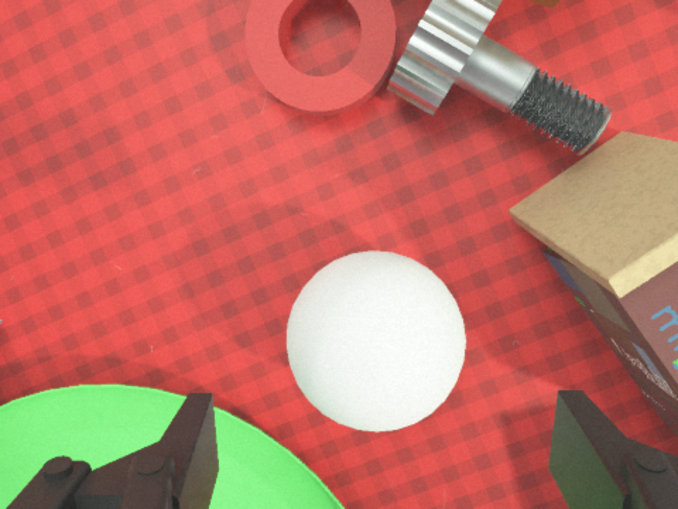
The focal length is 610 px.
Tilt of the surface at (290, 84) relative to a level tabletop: 0 degrees
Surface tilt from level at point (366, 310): 34 degrees
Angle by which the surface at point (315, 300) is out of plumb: 33 degrees
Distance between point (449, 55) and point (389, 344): 10 cm
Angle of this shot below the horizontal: 82 degrees
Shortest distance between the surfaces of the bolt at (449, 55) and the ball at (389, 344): 5 cm
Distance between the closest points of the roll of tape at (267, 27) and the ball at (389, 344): 6 cm
